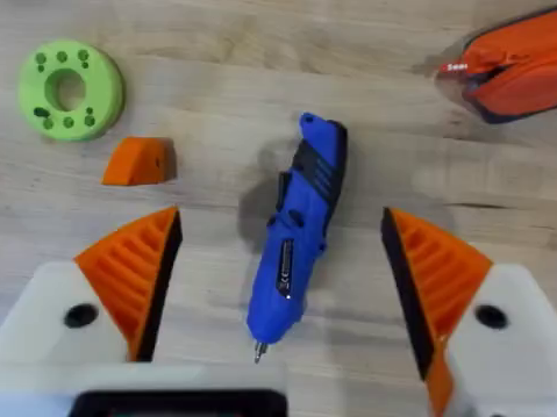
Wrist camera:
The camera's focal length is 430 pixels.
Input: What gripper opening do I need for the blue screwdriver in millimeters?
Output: Something like 52 mm.
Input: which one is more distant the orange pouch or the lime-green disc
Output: Farther: the lime-green disc
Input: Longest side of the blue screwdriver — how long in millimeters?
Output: Around 198 mm, longest side.
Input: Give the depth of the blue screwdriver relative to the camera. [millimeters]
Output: 357 mm from the camera.
